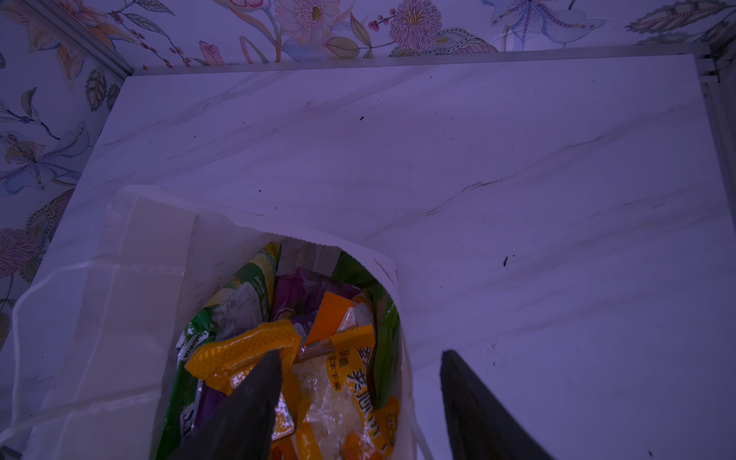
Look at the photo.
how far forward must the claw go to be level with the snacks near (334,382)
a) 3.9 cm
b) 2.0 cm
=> a
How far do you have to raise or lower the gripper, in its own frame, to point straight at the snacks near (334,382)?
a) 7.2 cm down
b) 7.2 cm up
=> a
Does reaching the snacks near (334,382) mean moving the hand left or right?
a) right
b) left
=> b
